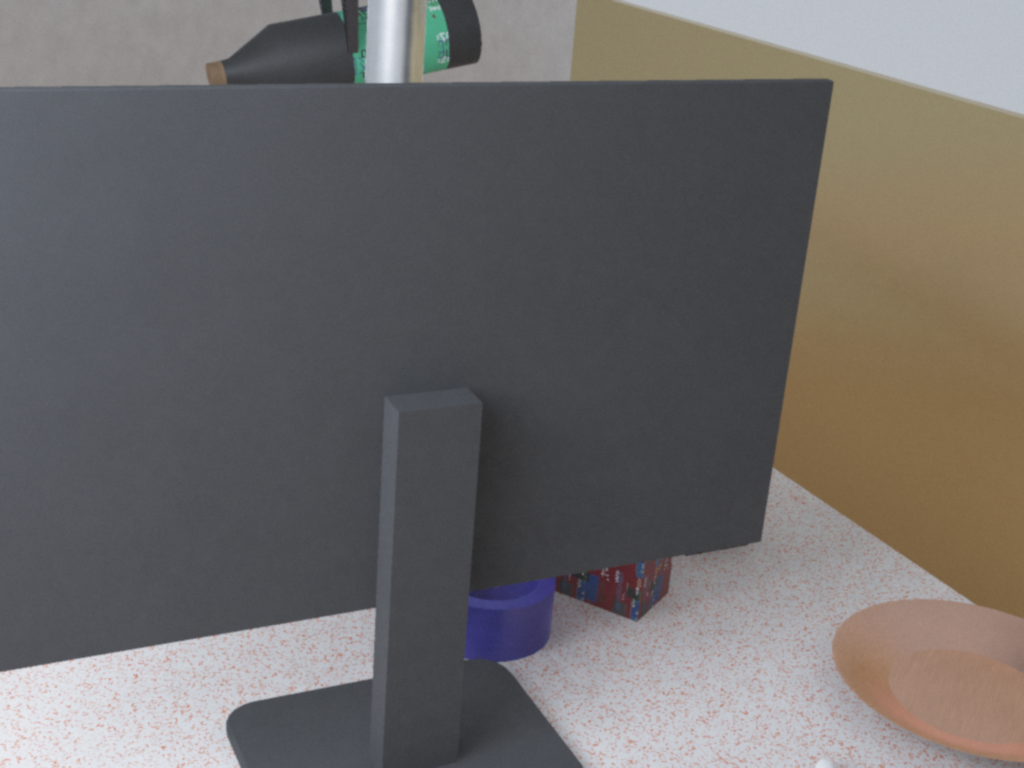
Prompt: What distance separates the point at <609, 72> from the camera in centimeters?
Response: 228.4

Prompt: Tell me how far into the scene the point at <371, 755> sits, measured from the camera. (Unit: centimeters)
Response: 96.9

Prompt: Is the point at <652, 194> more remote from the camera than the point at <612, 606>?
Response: no

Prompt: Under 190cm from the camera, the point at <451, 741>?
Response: yes

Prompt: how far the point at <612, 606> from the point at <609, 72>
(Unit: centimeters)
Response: 129.5

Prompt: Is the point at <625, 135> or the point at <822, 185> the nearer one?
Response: point at <625, 135>

